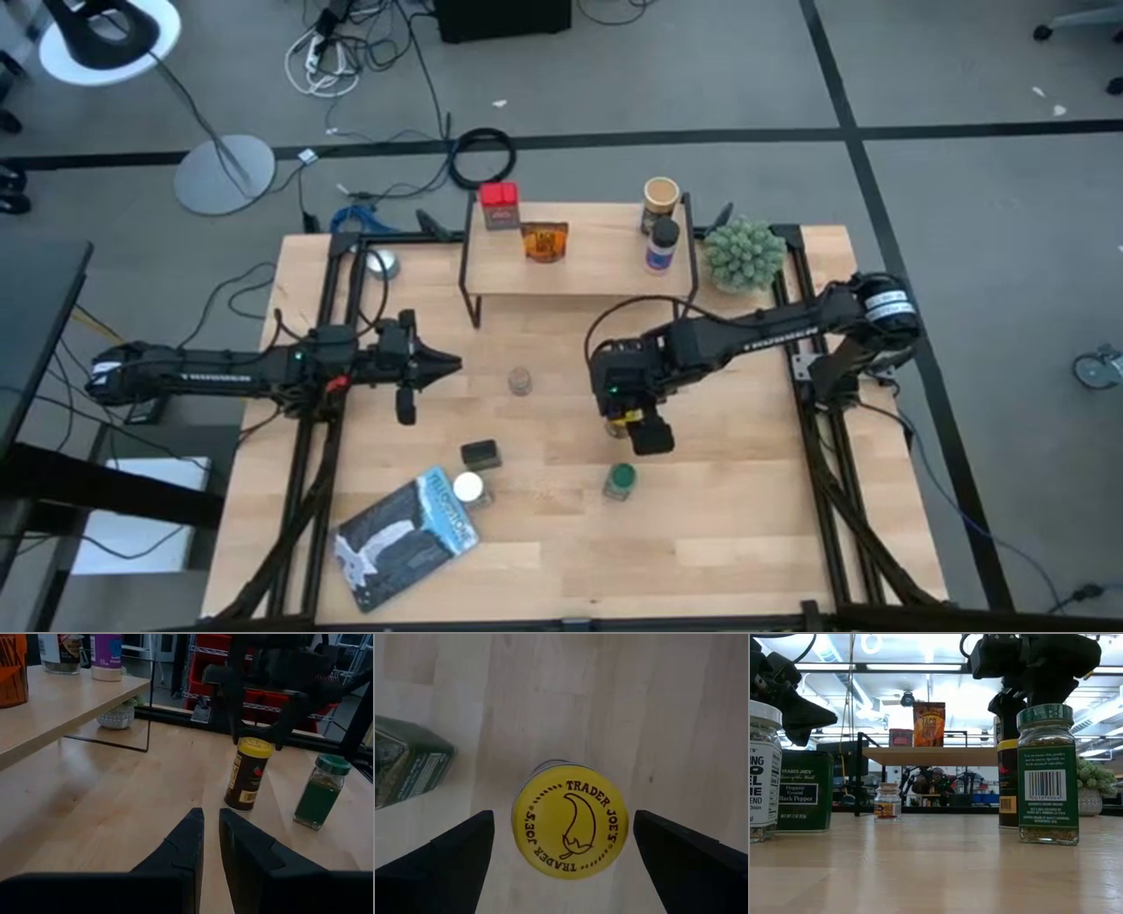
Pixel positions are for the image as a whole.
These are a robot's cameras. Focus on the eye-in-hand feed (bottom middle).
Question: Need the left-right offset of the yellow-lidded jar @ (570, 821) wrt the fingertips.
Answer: right: 0.2 centimetres

